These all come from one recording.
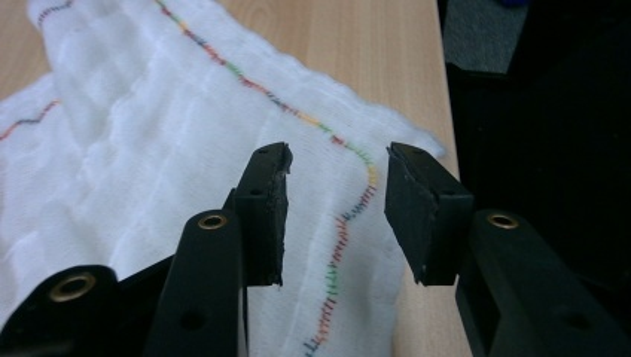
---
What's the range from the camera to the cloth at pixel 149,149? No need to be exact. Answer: 18 cm
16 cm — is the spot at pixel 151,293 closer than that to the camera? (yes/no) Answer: yes
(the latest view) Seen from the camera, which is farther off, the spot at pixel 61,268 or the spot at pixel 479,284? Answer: the spot at pixel 61,268
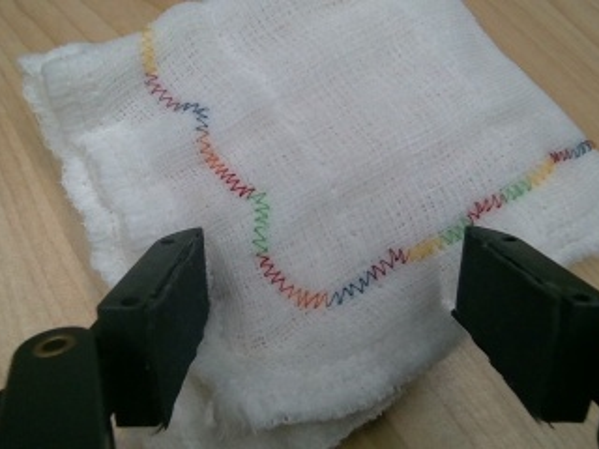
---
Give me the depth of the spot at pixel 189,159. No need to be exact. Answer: 12 cm
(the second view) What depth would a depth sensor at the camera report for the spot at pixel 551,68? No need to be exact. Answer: 17 cm
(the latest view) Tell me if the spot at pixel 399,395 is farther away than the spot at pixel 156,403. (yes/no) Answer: yes
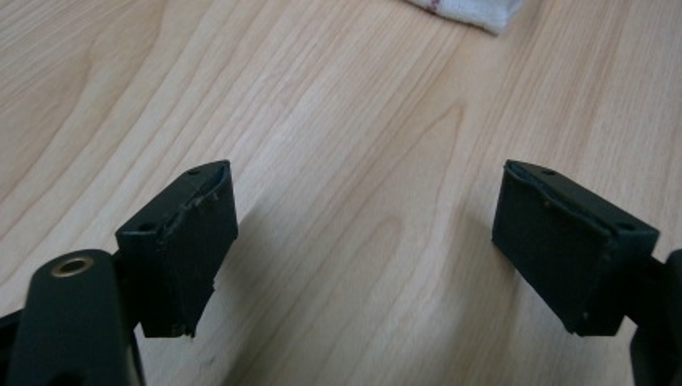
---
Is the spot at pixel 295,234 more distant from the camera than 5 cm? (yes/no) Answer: yes
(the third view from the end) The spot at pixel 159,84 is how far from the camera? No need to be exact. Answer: 20 cm
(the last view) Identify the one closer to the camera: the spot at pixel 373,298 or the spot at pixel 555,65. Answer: the spot at pixel 373,298
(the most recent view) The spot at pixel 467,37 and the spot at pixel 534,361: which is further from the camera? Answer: the spot at pixel 467,37
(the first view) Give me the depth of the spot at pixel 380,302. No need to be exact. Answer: 14 cm
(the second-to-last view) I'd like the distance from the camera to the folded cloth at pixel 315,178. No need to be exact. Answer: 10 cm
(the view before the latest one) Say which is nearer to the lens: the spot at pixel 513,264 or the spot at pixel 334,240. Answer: the spot at pixel 513,264
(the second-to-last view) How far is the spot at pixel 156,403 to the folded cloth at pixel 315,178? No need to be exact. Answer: 6 cm
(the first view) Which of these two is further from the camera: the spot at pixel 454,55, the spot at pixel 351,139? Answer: the spot at pixel 454,55
